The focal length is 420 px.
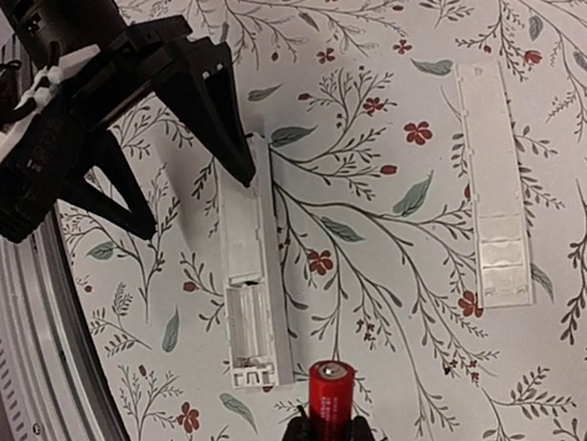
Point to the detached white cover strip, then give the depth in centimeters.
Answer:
(494, 186), 21.1 centimeters

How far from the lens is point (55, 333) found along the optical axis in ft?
1.03

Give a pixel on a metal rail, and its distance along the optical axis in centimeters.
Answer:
(37,355), 31.6 centimeters

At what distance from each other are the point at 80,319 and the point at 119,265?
6.2 centimetres

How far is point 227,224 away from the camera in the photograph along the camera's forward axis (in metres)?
0.25

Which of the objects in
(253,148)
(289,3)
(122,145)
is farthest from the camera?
(122,145)

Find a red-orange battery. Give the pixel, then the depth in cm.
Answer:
[330,411], 8.7 cm

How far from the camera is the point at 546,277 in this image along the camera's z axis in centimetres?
19.0

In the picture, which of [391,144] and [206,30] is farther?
[206,30]

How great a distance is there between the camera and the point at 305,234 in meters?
0.25

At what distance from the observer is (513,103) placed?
222 millimetres

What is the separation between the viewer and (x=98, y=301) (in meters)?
0.30

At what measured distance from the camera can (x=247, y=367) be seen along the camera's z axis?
0.738 ft

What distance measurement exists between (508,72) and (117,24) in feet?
0.75

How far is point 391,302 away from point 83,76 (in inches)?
7.72

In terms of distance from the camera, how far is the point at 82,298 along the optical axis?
0.31 m

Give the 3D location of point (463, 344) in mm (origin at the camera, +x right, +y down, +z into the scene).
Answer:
(86, 64, 198)

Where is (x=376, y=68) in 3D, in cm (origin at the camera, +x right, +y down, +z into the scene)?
(5.4, -10.1, 26.5)

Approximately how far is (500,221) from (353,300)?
0.297 ft
